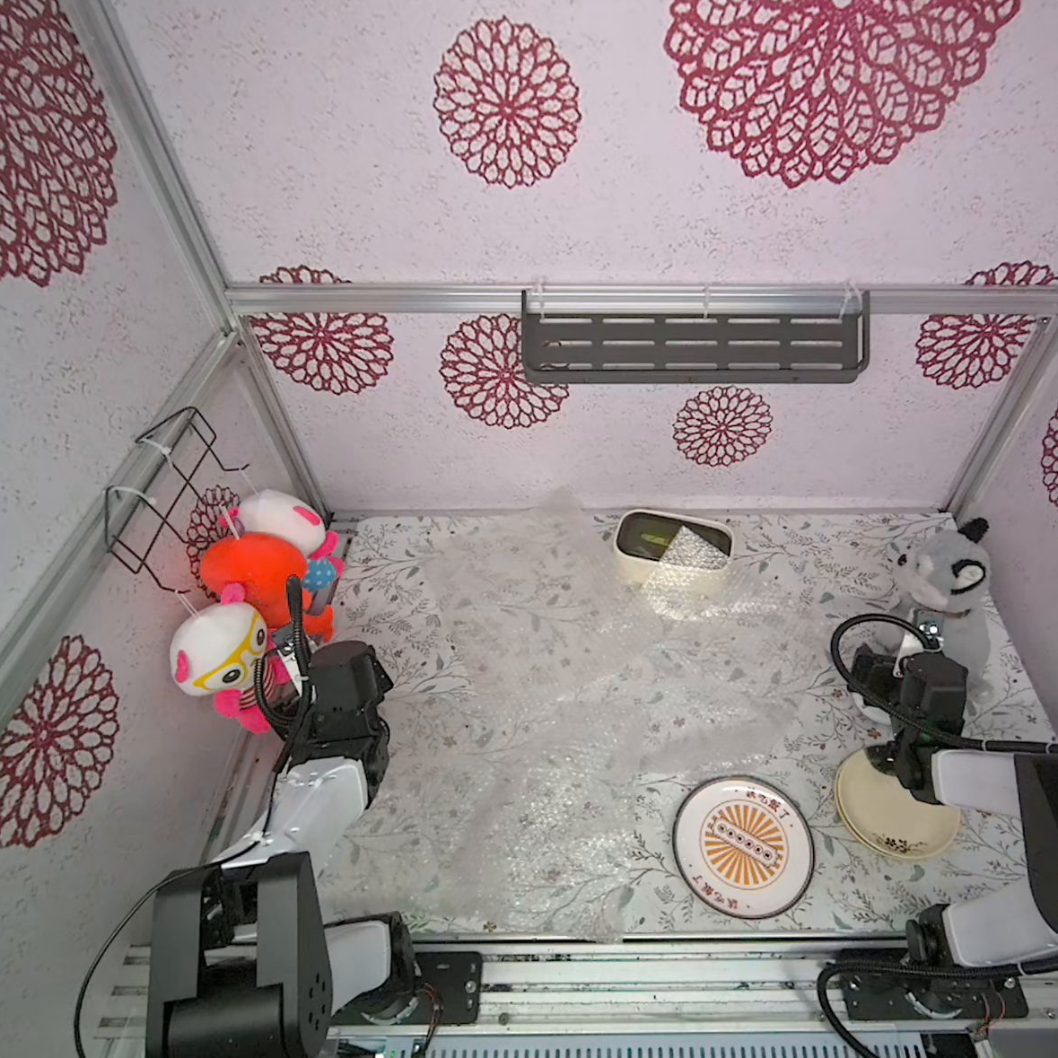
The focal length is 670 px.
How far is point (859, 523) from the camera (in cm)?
124.0
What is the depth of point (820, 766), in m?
0.931
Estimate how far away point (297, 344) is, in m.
1.021
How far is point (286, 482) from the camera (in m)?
1.175
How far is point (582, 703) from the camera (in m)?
0.994
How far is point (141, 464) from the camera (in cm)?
77.8
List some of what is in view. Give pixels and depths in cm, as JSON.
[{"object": "grey raccoon plush toy", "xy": [942, 581], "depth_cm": 89.5}, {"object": "white pink plush top", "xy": [271, 511], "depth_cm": 95.9}]
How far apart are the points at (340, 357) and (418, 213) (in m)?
0.274
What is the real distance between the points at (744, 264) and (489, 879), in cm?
88.2
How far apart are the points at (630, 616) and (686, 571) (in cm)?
11.4
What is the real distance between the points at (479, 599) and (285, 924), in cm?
70.9
